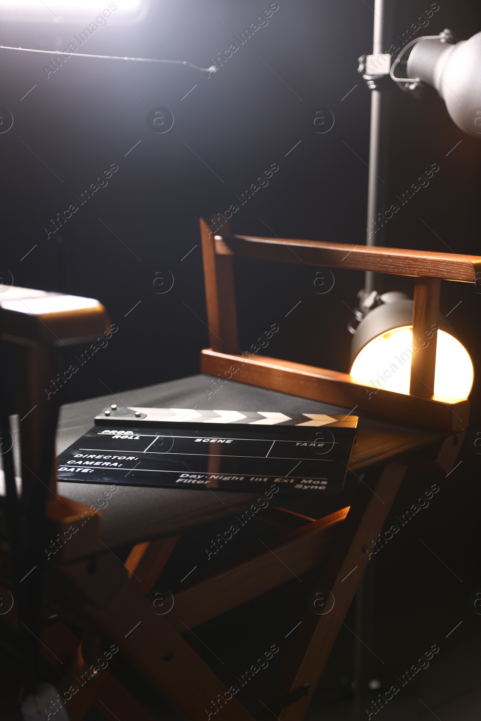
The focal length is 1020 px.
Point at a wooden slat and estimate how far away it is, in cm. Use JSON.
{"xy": [337, 389], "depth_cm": 123.0}
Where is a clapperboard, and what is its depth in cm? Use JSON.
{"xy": [212, 451], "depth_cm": 106.8}
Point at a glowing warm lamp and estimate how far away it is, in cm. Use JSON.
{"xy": [396, 364], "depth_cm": 122.0}
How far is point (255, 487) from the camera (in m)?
0.98
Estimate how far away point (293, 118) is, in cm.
158.5
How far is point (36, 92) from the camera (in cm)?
124.4
